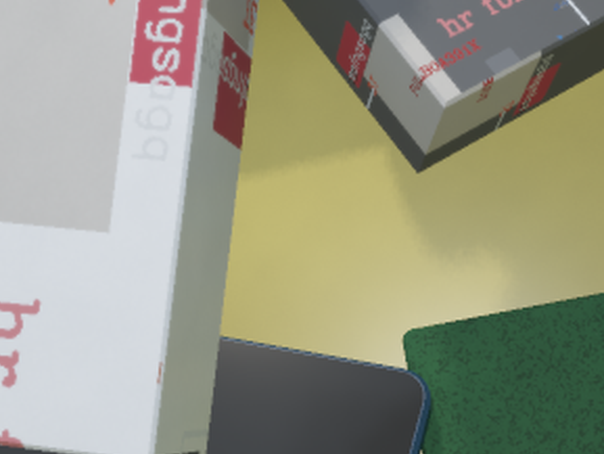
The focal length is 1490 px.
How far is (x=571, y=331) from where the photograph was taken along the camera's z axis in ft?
1.420

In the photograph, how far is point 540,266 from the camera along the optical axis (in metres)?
0.470

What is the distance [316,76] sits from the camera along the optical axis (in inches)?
19.89

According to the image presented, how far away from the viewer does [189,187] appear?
0.911 ft

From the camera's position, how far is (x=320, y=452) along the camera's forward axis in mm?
417
